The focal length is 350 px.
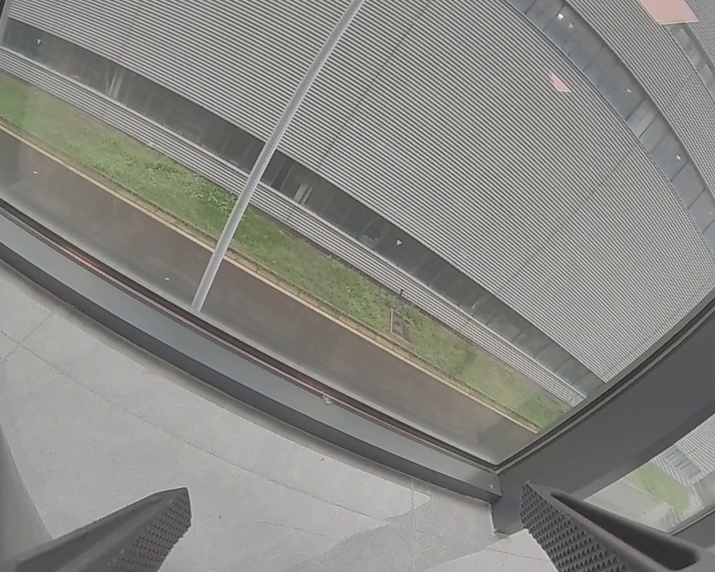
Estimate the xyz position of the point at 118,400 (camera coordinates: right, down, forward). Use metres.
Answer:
(-0.378, 0.176, 0.469)

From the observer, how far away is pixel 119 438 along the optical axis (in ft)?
1.405

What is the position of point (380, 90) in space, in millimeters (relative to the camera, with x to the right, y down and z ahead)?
(30, -251, 422)

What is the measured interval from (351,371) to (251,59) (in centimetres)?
54.0

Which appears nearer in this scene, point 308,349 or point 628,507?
point 308,349

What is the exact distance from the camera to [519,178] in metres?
0.465

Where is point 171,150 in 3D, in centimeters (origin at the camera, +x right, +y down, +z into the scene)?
(-27.1, -20.4, 46.6)

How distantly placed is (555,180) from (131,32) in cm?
63.3

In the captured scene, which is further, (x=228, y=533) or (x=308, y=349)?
(x=308, y=349)

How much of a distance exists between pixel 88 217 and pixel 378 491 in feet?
2.450

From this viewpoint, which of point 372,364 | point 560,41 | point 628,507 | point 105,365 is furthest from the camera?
point 628,507

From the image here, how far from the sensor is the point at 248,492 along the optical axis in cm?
48.6

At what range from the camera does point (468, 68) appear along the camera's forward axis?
15.78 inches

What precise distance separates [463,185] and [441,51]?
181mm

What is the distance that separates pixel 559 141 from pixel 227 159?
46.6 cm

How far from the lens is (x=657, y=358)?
1.939 feet

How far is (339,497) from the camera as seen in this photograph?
22.45 inches

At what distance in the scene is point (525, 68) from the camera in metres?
0.392

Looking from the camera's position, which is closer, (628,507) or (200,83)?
(200,83)

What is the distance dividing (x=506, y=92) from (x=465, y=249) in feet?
0.757

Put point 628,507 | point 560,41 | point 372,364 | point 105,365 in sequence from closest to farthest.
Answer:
point 560,41
point 105,365
point 372,364
point 628,507

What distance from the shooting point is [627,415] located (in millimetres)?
590

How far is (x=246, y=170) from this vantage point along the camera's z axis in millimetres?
480
